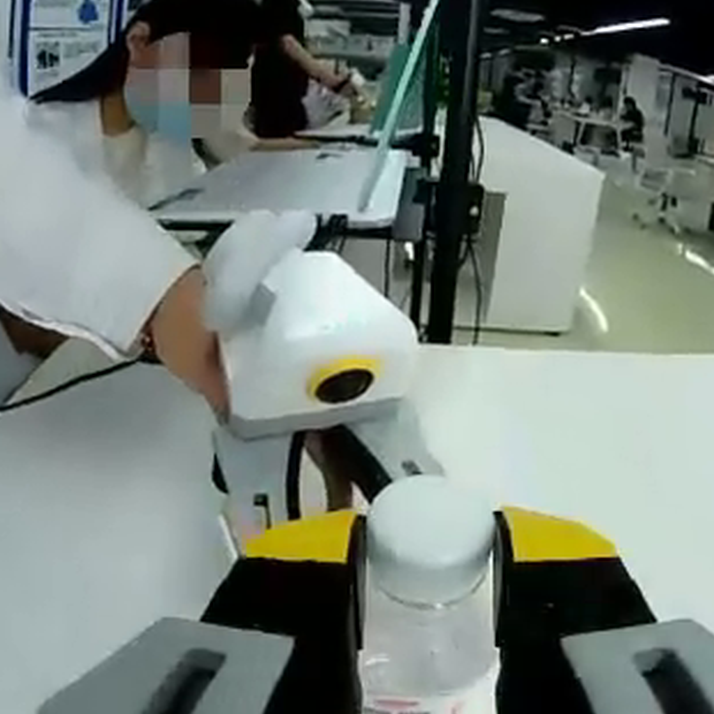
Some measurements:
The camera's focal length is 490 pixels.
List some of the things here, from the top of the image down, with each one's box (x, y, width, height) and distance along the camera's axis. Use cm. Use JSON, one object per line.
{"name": "white office chair", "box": [631, 161, 39, 65], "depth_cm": 430.0}
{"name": "white office chair", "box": [661, 166, 39, 69], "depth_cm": 411.7}

